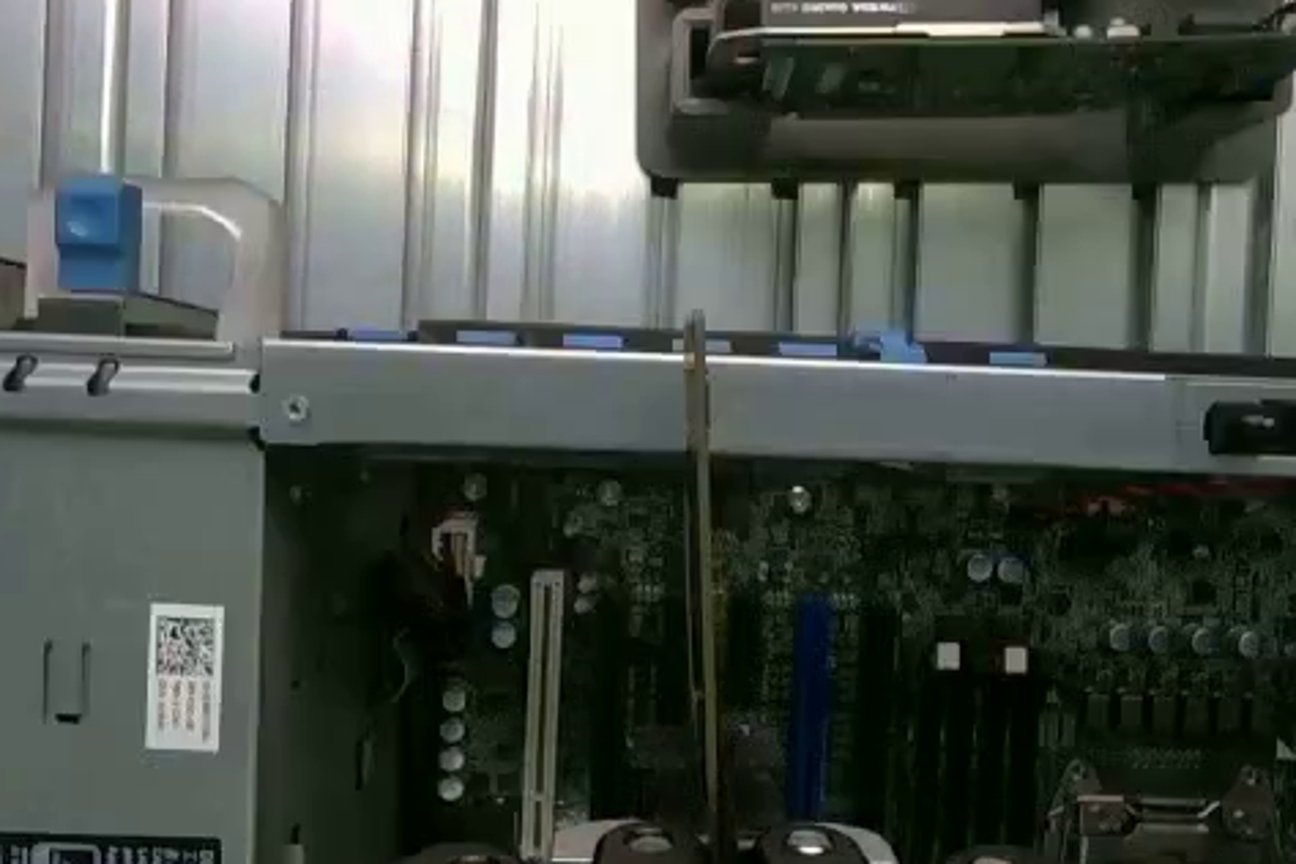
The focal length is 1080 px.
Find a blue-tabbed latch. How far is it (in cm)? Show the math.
Pixel: (97, 228)
Edge pixels: (99, 176), (99, 291)
Size in the image = 291 - 176 = 115 px
Physical size ≈ 2.0 cm
Distance from the camera = focal length * physical size / size in the image = 1080 * 2.0 / 115 = 18.8 cm
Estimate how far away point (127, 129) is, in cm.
34.1
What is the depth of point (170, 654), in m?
0.19
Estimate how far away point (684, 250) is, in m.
0.35
